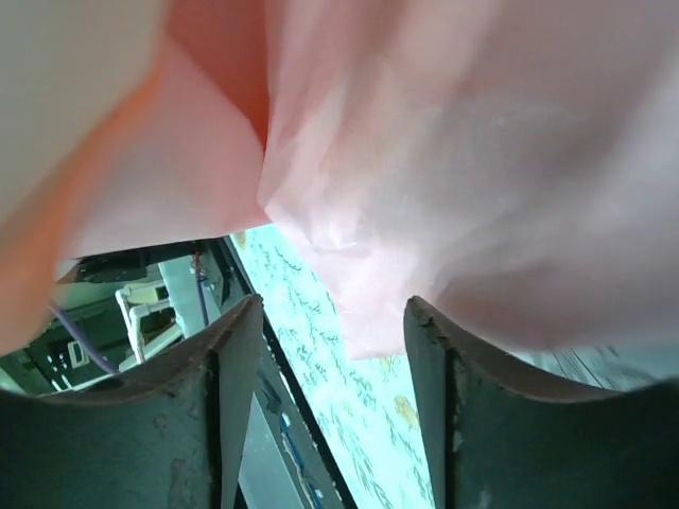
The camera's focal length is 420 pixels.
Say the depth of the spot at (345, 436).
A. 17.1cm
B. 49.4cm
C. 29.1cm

C

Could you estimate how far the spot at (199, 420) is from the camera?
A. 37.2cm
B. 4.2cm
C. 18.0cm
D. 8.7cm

D

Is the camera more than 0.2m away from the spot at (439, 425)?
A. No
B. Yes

A

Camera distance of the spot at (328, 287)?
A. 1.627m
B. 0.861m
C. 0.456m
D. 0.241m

D

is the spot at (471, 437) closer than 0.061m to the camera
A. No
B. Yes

A

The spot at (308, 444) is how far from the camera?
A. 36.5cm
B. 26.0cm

A

